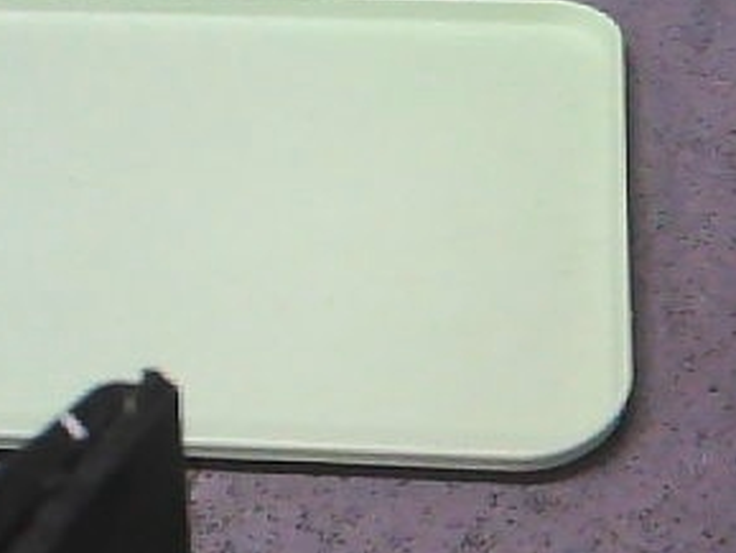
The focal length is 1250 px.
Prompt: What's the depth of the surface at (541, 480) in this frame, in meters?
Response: Its depth is about 0.373 m.

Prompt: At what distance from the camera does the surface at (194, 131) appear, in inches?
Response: I'd estimate 20.0 in.

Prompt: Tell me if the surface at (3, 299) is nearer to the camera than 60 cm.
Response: Yes

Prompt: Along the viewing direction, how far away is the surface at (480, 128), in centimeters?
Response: About 49.8 cm.

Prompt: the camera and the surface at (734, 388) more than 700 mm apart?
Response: No

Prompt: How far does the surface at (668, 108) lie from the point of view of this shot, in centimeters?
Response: That's 50.7 cm.

